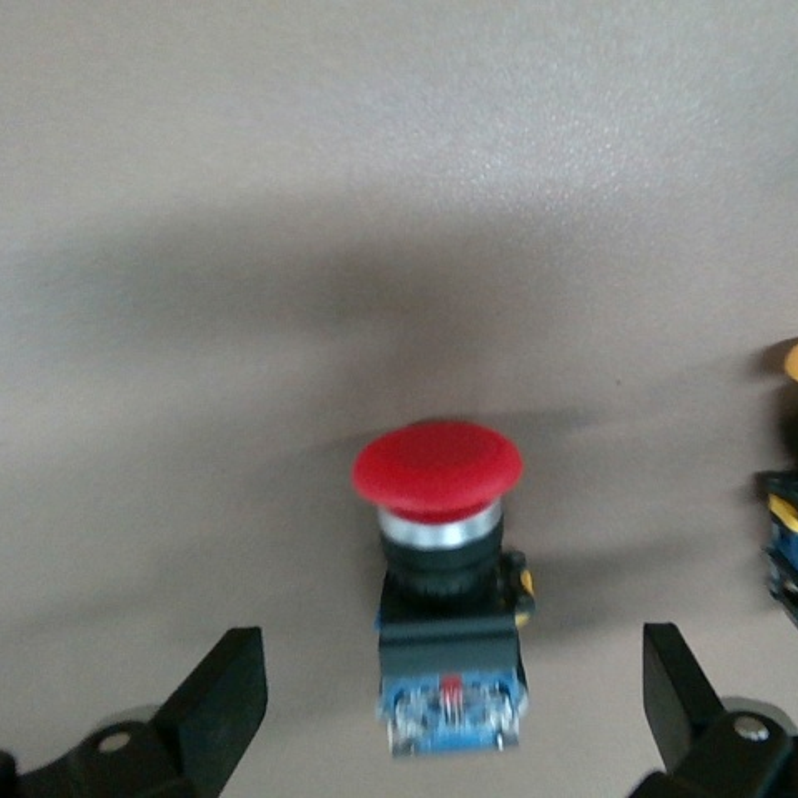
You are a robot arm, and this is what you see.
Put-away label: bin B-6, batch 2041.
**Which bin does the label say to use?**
The label says to use bin B-6.

**Tell me whether the hand should shift up or down, as the wrist camera sees it, to point at the red-capped button near (439, 582).**
Needs to go up.

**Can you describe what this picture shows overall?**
A push button with a wide red cap, a silver collar and a black and blue body lies between two black gripper fingers. Part of another object with yellow, black and blue parts shows at the right edge. The rest of the view is mostly a plain surface with soft shadows.

**side-to-side offset of the red-capped button near (439, 582) from fingertips**
Looks like 0.2 centimeters to the left.

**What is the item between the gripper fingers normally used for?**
It is normally pressed to operate a switch, often to stop a machine in an emergency.

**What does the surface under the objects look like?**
It is a plain, greyish surface with soft shadows and a slight shine near the top.

